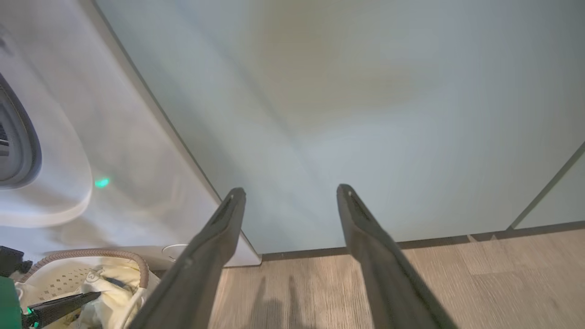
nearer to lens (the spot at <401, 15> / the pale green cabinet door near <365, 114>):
spot at <401, 15>
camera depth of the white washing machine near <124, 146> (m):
0.211
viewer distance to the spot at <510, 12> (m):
0.135
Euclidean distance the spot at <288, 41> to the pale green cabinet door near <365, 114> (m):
0.087
